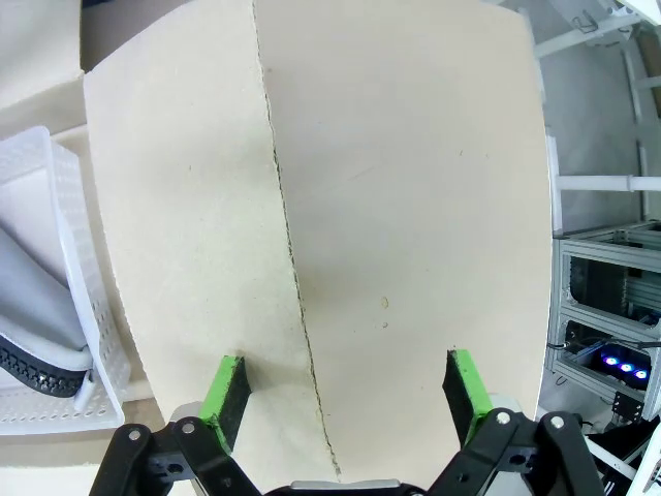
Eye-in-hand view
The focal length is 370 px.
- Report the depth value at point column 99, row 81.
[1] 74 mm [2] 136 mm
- 2
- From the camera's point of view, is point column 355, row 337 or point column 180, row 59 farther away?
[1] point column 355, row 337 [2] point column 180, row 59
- 1
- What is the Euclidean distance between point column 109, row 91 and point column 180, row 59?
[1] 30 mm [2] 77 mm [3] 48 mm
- 3
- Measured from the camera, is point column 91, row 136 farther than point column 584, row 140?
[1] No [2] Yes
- 1
